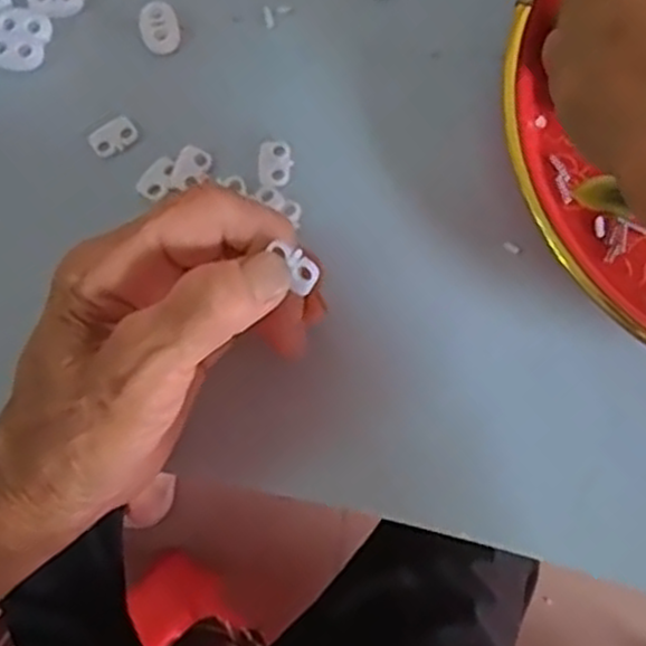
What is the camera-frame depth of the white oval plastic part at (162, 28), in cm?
33.2
